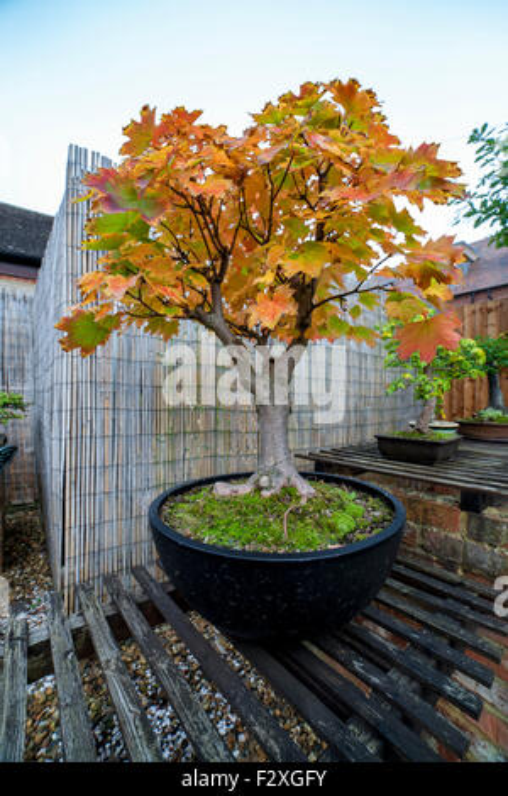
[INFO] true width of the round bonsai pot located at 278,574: 33.9 cm
